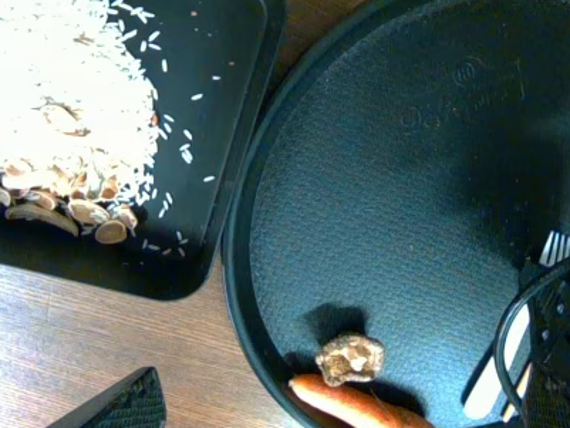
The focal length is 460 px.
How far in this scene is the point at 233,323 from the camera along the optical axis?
0.305m

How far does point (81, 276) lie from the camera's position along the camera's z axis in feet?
0.895

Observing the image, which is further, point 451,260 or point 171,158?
point 451,260

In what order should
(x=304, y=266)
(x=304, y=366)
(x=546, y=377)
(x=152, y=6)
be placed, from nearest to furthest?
1. (x=546, y=377)
2. (x=152, y=6)
3. (x=304, y=266)
4. (x=304, y=366)

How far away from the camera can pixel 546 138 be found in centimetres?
28.8

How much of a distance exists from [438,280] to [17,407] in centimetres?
30.3

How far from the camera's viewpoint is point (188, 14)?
0.865 ft

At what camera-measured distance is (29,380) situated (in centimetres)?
33.1

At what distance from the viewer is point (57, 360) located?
1.073ft

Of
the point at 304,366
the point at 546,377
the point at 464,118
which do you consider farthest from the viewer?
the point at 304,366

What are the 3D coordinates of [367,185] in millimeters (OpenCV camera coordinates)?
(53, -18, 294)

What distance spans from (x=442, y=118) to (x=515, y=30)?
68 millimetres

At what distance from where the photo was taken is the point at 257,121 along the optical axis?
27.8 cm

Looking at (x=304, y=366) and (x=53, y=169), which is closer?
(x=53, y=169)

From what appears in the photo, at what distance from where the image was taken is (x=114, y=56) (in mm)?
266

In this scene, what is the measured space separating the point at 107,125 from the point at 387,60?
0.165 meters

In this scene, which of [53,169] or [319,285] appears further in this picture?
[319,285]

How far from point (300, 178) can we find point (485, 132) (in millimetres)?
123

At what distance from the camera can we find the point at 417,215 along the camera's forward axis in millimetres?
301

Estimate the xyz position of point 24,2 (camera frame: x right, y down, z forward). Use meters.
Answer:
(-0.130, -0.107, 0.255)

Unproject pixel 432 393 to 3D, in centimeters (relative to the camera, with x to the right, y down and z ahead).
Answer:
(11.5, 14.0, 34.4)

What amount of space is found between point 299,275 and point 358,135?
0.100 metres

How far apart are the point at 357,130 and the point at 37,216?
0.196 metres
